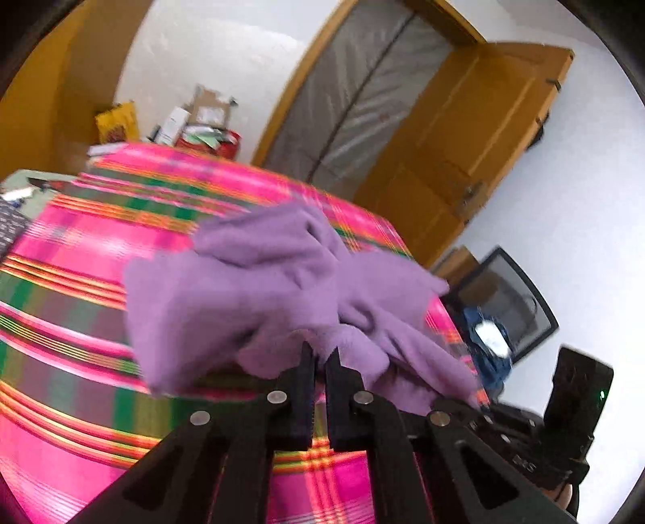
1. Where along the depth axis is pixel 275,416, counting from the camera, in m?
~0.070 meters
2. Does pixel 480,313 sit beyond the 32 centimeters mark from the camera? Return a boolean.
true
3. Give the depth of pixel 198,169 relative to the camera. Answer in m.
~0.418 meters
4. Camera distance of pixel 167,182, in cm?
~34.1 centimeters
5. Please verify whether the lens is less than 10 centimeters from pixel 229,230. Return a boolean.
false
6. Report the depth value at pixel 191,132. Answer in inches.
~34.5 inches
